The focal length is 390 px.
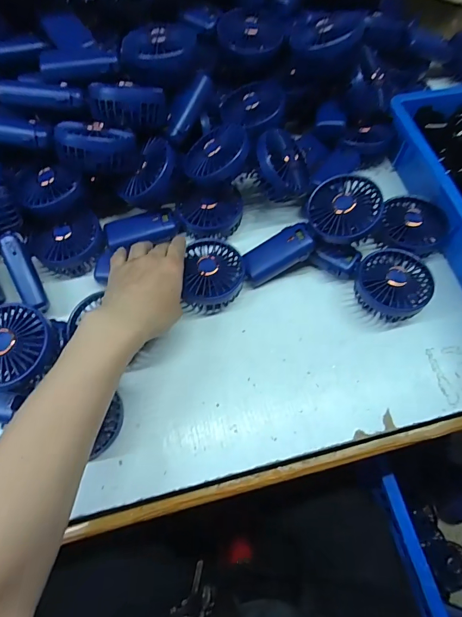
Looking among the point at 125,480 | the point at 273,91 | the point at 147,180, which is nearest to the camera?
the point at 125,480

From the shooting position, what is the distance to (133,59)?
1.480 ft

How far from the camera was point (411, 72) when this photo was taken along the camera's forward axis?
63.6 centimetres

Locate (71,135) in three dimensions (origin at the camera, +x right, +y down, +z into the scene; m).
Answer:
(-0.174, -0.188, 0.420)

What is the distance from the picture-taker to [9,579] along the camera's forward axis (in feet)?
0.805

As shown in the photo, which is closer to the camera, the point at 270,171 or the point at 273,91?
the point at 270,171

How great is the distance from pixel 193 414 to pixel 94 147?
1.026ft

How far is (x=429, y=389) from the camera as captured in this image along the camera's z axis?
0.444 m

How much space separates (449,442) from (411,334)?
0.685m

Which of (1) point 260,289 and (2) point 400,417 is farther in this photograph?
(1) point 260,289

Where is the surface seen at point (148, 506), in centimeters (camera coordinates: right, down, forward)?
(-8.8, 21.2, 41.2)

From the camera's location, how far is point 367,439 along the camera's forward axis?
1.378 ft

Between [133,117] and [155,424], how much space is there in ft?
1.139

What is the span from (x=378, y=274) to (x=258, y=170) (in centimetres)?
19.5

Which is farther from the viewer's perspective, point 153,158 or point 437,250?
point 437,250

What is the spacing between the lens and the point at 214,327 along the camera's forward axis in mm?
475

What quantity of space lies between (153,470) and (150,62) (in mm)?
459

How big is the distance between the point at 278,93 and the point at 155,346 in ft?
1.206

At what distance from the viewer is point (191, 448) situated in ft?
1.351

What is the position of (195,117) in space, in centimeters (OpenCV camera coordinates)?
(-4.7, -24.9, 50.4)

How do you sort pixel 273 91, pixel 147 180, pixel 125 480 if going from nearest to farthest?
pixel 125 480
pixel 147 180
pixel 273 91

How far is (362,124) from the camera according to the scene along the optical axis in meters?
0.570

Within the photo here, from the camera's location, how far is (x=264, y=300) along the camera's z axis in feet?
1.599
